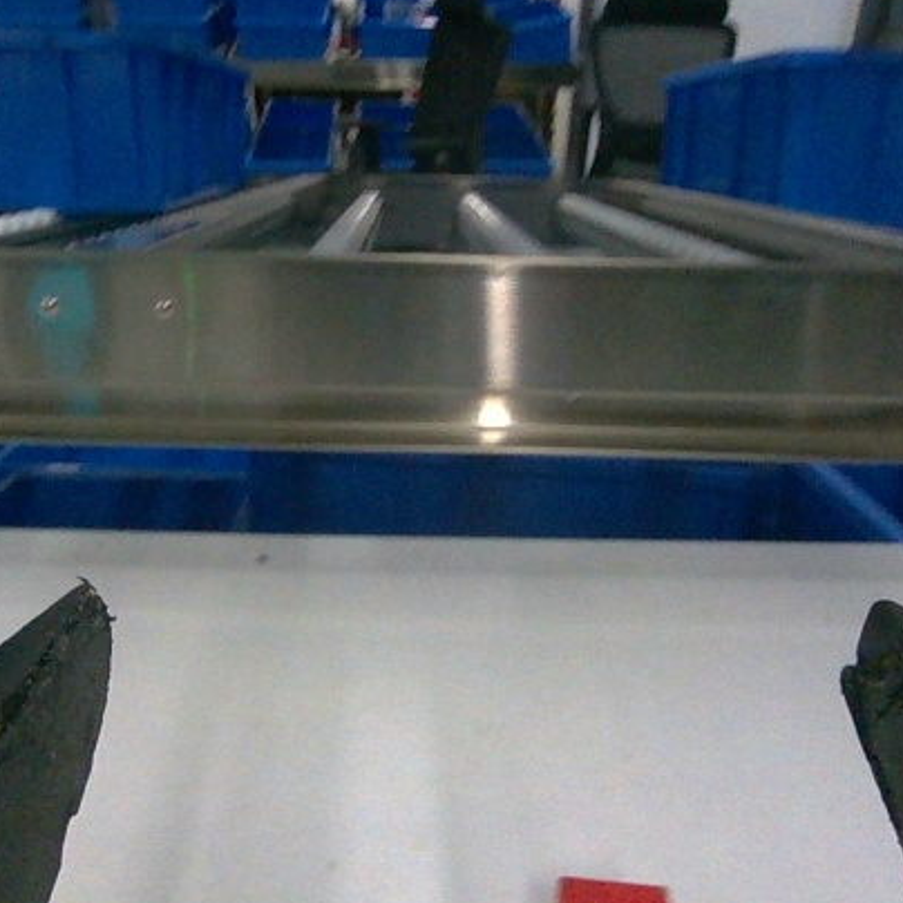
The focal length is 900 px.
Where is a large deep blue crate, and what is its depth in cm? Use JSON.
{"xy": [79, 121], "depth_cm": 91.5}
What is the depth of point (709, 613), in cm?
48.6
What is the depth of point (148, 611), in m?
0.472
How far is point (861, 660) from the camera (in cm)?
9.9
